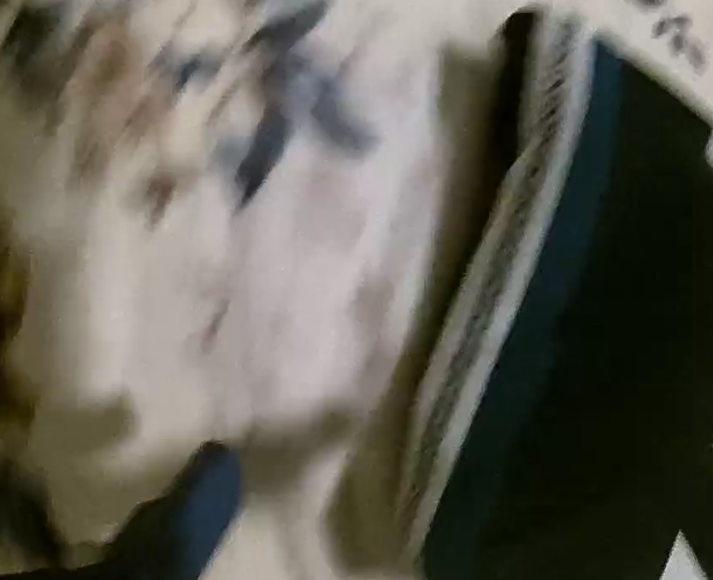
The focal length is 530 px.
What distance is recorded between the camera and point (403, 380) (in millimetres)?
187

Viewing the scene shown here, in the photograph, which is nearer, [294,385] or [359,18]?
[294,385]

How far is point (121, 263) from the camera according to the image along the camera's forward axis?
0.560 feet

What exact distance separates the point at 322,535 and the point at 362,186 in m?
0.131

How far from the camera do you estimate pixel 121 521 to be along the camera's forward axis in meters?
0.161

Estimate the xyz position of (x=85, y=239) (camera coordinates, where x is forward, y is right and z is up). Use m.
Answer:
(0.169, -0.098, 0.017)

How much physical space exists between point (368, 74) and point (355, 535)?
0.185 m

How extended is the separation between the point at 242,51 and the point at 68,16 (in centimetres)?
8.8

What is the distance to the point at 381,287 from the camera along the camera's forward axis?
0.187 metres

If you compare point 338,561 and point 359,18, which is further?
point 359,18

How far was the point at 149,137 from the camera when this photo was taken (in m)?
0.182

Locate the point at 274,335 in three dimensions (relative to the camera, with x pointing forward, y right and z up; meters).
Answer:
(0.175, -0.028, -0.015)

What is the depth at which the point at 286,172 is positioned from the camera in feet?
0.627

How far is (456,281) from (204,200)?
100 mm

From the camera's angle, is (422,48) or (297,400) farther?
(422,48)

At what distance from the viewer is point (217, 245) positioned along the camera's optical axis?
175 mm

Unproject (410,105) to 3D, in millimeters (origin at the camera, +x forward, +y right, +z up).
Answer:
(216, 22, 80)

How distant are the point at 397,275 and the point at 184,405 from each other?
0.295 ft

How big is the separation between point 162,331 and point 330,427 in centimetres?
6.6

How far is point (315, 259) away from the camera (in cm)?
18.1

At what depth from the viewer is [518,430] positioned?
16.1 cm
